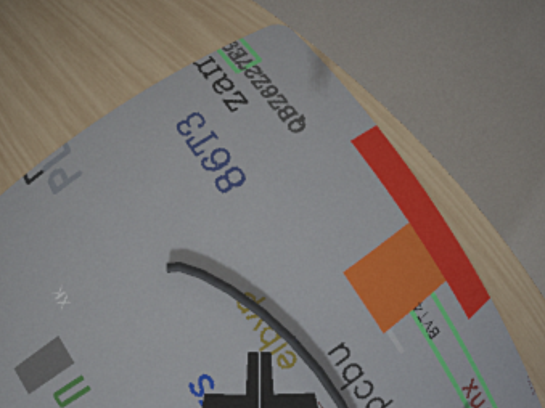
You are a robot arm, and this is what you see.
From the viewpoint of this photo, pixel (404, 306) is 8.0 inches away.
Between pixel (319, 275) and pixel (491, 13), the distance is 79.3 inches.
The actual distance between pixel (341, 233) and pixel (344, 360) is close to 3.0 inches.
In camera coordinates, pixel (24, 34) has a depth of 9.3 inches.
